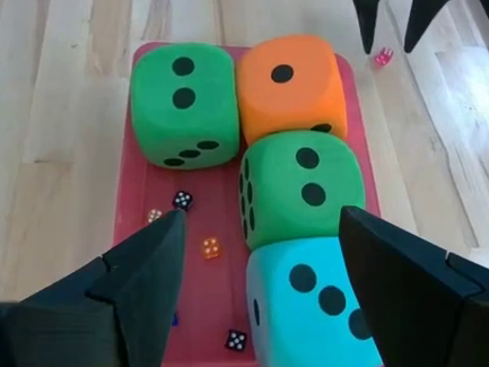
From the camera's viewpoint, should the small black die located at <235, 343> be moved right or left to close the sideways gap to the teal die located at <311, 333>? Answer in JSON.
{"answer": "right"}
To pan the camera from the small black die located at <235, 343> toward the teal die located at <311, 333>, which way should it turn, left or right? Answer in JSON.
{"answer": "right"}
